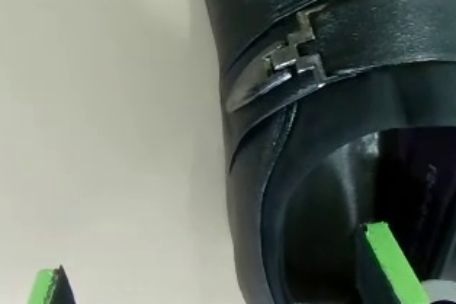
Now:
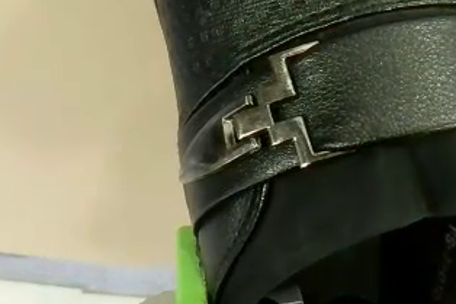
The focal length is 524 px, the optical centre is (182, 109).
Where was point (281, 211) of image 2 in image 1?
on the gripper
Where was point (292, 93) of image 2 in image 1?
moved
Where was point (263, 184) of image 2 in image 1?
on the gripper
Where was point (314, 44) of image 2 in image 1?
moved
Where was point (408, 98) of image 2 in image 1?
moved
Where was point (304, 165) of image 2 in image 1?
moved
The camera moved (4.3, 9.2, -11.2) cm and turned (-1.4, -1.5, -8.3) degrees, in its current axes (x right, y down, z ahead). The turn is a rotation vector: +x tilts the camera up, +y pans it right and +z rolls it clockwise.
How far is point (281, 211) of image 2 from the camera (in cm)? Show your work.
In image 1: it moves with the camera, so can't triangulate
Depth by eye ≈ 9.7 cm
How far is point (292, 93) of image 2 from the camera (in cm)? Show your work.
In image 1: it moved, so can't triangulate
Depth by eye ≈ 10.1 cm
